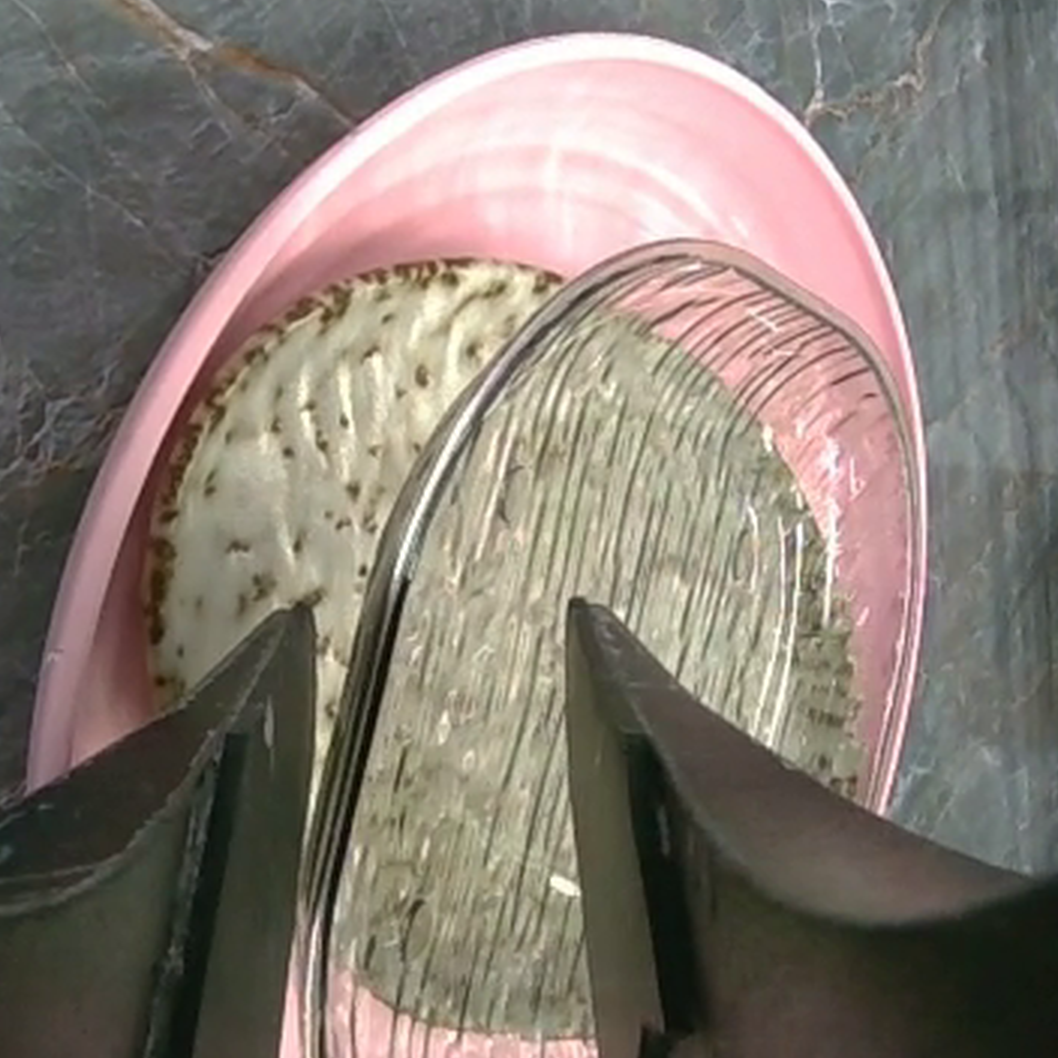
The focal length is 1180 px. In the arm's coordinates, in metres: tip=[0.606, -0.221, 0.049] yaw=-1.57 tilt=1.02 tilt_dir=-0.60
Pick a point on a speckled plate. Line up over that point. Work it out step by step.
Speckled plate: pixel (269, 467)
Spot straight below the gripper: (387, 619)
Error right in the picture ≈ -0.013 m
Error up in the picture ≈ 0.020 m
Picture right, in the arm's axes = (cos(yaw), sin(yaw)) = (cos(-1.57), sin(-1.57)) = (0.001, -1.000)
Picture up, in the arm's axes = (-sin(yaw), cos(yaw)) = (1.000, 0.001)
Move = error right × picture right + error up × picture up = -0.013 × (0.001, -1.000) + 0.020 × (1.000, 0.001) = (0.020, 0.013) m
Goal = tip + move = (0.606, -0.221) + (0.020, 0.013) = (0.626, -0.208) m
Distance to move = √(0.020² + 0.013²) = 0.024 m
Already lined up (within 0.02 m)? 0.024 ≥ 0.02, so no
